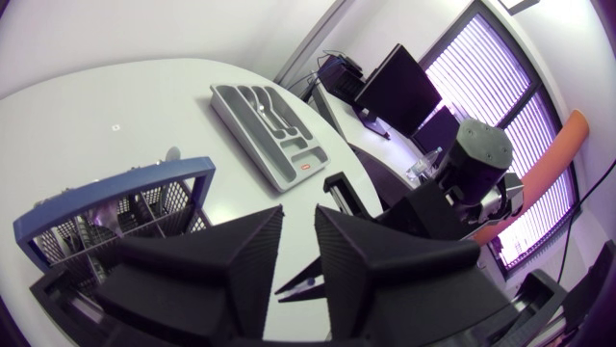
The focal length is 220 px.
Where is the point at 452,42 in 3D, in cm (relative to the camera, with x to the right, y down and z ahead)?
(161.2, -119.9, 163.1)

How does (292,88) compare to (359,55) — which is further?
(359,55)

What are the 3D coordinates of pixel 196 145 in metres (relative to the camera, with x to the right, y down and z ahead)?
(-0.235, -0.029, 0.465)

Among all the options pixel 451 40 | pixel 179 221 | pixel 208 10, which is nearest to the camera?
pixel 179 221

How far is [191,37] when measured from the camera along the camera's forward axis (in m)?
0.625

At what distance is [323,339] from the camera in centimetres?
31.7

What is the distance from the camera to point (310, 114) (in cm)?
96.3

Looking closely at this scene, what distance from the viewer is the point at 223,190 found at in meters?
0.433

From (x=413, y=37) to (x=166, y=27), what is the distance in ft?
6.806

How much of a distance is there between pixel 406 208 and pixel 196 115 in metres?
0.543

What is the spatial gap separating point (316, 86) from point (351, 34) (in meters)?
0.846

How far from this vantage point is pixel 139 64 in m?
0.493

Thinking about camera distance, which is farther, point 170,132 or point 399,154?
point 399,154

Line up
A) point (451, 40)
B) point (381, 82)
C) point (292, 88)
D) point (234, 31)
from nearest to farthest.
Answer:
1. point (234, 31)
2. point (381, 82)
3. point (292, 88)
4. point (451, 40)

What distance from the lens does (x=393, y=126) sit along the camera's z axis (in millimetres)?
1451

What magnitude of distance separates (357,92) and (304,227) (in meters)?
1.172

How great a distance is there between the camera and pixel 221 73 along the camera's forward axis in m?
0.742

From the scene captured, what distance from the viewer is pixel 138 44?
1.524ft

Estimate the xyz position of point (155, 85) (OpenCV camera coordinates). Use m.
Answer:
(-0.402, -0.202, 0.492)

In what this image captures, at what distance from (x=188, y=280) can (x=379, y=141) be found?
145.8cm

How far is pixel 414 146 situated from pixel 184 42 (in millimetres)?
2187

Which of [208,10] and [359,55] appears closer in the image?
[208,10]

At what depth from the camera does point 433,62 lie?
177.8 centimetres
